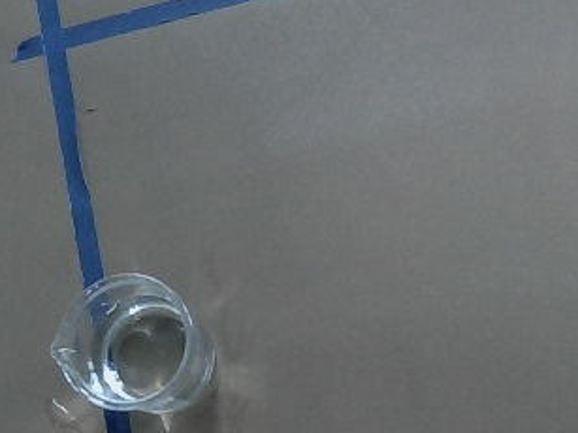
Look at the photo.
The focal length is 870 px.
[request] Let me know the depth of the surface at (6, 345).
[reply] Around 37.3 centimetres.
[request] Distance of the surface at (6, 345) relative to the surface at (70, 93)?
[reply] Approximately 11.8 centimetres.
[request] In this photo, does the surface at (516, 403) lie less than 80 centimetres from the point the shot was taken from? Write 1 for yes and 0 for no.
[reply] 1
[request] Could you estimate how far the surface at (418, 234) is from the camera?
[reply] I'd say 36.9 centimetres.
